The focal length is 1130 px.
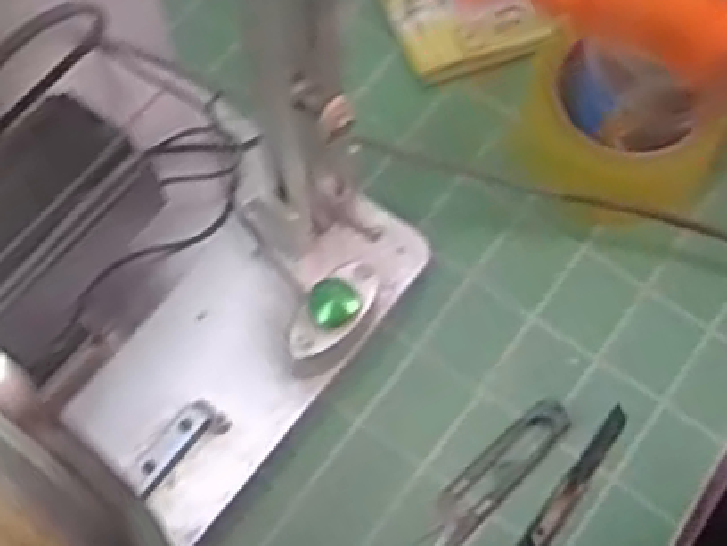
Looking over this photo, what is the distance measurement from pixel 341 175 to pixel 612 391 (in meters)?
0.170

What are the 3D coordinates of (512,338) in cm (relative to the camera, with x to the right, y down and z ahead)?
(7.6, 3.3, 57.5)

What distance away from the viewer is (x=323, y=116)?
0.450m

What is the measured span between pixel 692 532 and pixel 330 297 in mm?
203

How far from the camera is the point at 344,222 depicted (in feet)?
1.899

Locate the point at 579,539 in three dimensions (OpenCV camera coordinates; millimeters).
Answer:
(101, 124, 526)

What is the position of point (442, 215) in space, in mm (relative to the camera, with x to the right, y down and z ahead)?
(41, -30, 591)

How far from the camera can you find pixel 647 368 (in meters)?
0.572

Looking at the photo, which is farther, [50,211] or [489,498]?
[489,498]

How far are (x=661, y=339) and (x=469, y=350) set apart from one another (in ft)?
0.326

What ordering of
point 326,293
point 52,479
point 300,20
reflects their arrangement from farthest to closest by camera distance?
point 326,293
point 300,20
point 52,479

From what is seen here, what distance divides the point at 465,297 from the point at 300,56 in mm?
183

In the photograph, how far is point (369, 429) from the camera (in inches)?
21.79

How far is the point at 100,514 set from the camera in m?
0.365

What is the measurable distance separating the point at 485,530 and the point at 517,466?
3.5 centimetres

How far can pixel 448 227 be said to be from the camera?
0.588 m

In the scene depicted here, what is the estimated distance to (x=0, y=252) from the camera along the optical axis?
453 mm

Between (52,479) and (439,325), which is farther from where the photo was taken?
(439,325)

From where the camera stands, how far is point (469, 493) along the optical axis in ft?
1.771

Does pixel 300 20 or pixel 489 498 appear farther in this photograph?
pixel 489 498

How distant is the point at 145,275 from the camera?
0.564 metres

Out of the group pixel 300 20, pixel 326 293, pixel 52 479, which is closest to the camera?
pixel 52 479

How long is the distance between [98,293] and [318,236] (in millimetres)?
111
